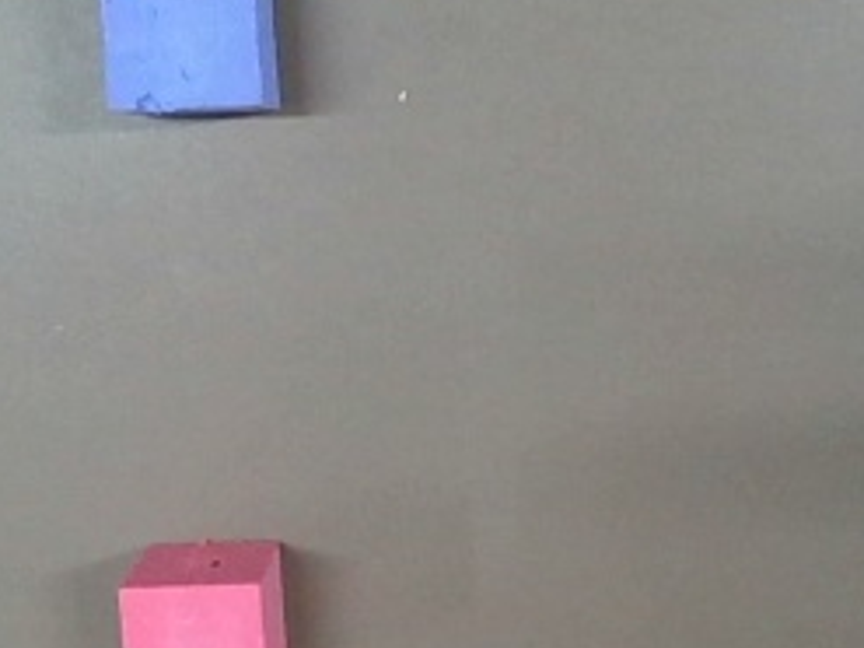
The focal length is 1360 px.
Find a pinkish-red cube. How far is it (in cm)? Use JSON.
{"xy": [204, 604], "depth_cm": 56.4}
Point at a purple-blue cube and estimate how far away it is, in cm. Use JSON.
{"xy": [183, 15], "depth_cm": 52.8}
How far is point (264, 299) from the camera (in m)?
0.60
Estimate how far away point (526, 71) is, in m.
0.59
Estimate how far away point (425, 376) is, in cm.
60.7
